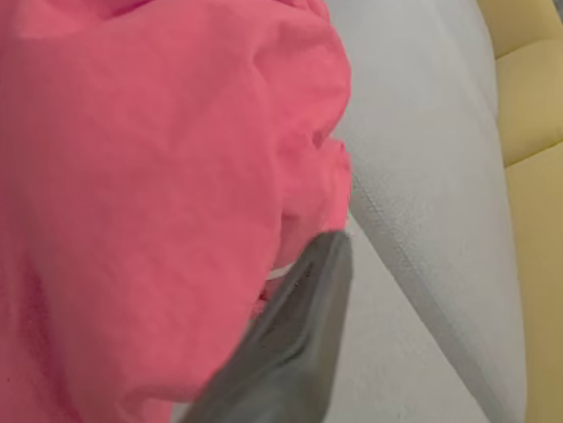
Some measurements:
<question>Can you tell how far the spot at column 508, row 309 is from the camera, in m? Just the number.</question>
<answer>0.879</answer>
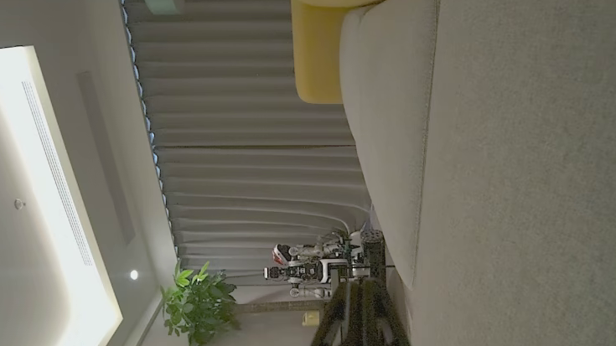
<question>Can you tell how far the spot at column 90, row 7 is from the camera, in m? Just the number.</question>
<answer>3.743</answer>
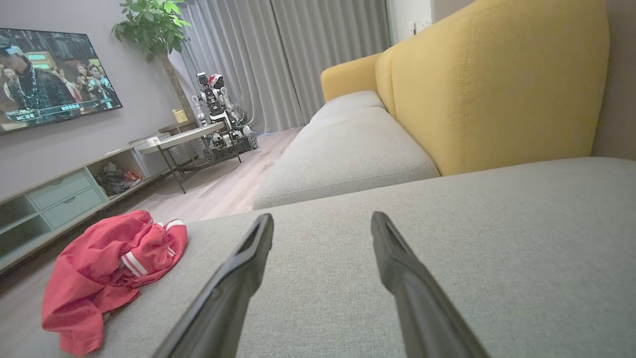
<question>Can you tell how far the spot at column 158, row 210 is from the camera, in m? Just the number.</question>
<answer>1.961</answer>
